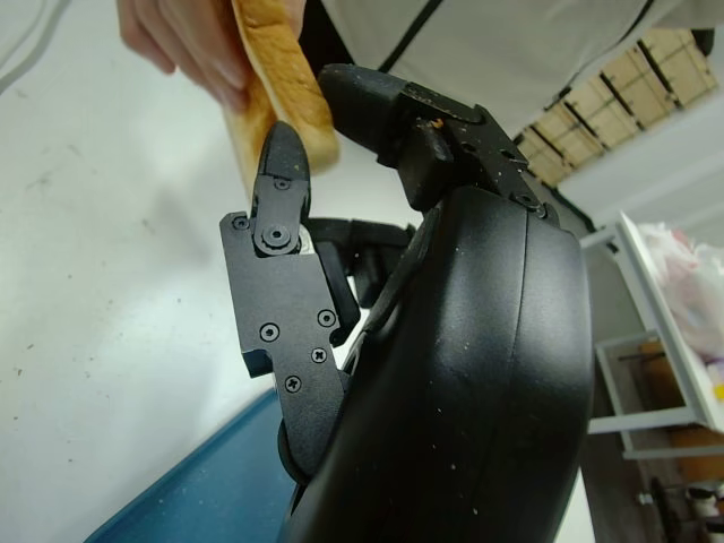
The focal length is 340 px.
Input: I'd like the distance from the camera to pixel (333, 376).
1: 4.4 inches
2: 2.7 inches
3: 1.7 inches
4: 1.1 inches
Output: 2
Input: camera to pixel (264, 299) distance pls
1: 1.4 inches
2: 3.0 inches
Output: 2
Input: I need to know which of pixel (641, 453) and pixel (188, 173) is farther from the camera.
1: pixel (641, 453)
2: pixel (188, 173)
Output: 1
Input: Can you tell me whether pixel (648, 232) or pixel (36, 18) is closer to the camera?
1: pixel (648, 232)
2: pixel (36, 18)
Output: 2
Input: What is the distance between the camera and pixel (694, 328)?
1: 100.5 inches
2: 64.6 inches
3: 41.6 inches
Output: 3
Input: What is the direct line distance between pixel (36, 18) and pixel (648, 232)?
1: 99.1 inches
2: 67.4 inches
3: 145.5 inches
Output: 2
